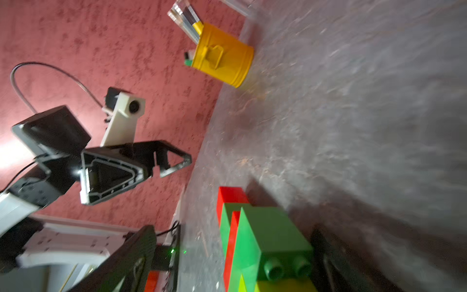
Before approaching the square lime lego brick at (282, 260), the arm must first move 1.0 inches to the right and 0.0 inches down.
